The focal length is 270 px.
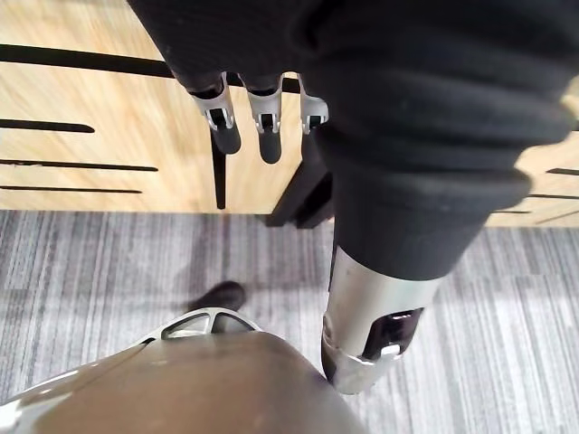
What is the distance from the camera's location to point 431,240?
6.0cm

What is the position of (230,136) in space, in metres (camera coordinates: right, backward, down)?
(-0.041, -0.168, -0.054)

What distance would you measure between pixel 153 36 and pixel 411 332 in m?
0.111

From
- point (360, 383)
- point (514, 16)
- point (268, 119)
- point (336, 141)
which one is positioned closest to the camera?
point (514, 16)

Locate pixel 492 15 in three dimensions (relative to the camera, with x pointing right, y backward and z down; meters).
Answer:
(0.025, -0.034, -0.026)

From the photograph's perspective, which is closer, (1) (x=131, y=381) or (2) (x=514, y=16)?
(2) (x=514, y=16)

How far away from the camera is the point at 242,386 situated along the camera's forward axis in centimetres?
9.9

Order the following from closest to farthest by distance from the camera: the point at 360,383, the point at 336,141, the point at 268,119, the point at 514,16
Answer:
the point at 514,16
the point at 336,141
the point at 360,383
the point at 268,119

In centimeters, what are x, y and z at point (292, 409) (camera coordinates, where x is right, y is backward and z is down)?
(-0.2, -9.0, 6.1)

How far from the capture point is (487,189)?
0.174 feet

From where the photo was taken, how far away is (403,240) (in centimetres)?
6.1

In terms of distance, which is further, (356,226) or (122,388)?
(122,388)

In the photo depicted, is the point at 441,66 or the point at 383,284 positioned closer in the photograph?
the point at 441,66

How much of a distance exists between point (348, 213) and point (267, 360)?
0.285ft

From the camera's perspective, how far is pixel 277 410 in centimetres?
8.8

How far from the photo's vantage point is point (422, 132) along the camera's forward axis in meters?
0.047

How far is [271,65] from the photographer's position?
7.3cm

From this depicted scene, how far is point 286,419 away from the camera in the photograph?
0.280ft

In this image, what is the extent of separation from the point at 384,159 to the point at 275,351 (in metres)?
0.111

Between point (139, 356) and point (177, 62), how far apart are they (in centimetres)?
15.4

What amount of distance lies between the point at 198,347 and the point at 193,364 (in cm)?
3.2

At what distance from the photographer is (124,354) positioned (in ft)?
0.558

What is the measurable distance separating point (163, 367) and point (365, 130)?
0.453 ft
